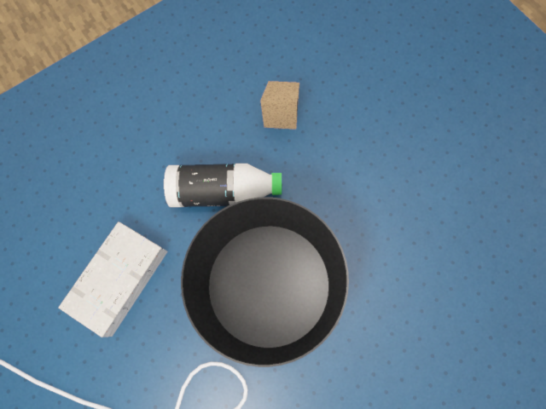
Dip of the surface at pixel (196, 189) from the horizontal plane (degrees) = 29
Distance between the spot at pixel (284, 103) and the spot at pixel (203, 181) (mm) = 149
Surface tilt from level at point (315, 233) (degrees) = 82
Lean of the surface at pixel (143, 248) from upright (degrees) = 90
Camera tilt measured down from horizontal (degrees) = 74
